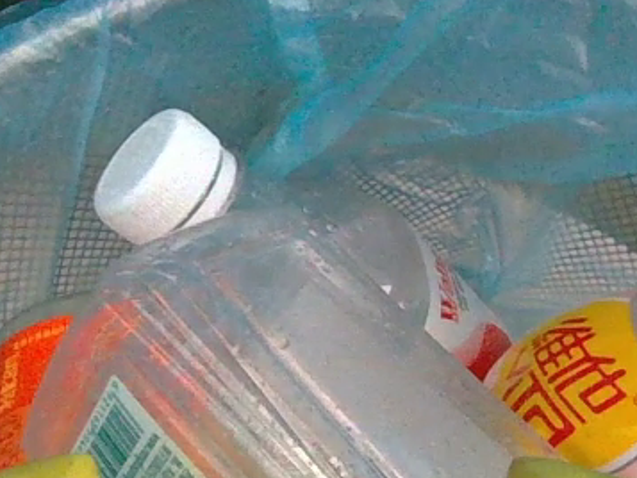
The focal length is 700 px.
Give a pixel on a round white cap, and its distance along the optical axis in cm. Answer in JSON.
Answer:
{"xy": [168, 175], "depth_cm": 15.3}

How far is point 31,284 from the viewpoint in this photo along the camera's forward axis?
0.560ft

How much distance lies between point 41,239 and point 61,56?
0.05 m

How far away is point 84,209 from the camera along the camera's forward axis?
16.9 cm

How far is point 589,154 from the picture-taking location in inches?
6.33

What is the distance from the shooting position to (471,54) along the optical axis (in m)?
0.15

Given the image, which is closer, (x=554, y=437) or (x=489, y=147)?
(x=554, y=437)

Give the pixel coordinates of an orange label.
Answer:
(20, 387)

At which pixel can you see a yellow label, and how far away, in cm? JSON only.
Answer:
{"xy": [586, 391], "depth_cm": 13.1}

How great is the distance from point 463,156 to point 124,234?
8.5 centimetres

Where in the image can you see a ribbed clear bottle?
(309, 437)

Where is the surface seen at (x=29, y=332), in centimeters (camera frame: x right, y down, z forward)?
(-7.1, 2.3, 16.6)

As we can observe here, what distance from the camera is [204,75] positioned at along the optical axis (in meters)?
0.16

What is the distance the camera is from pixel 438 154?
0.578 ft

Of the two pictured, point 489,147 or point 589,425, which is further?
point 489,147

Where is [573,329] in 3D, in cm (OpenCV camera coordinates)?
(5.2, 1.8, 14.4)

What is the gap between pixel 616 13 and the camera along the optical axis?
0.449 ft

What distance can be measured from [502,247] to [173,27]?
120mm

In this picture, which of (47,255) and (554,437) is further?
(47,255)

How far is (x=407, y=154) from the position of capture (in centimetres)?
17.7

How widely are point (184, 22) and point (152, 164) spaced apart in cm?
3.2
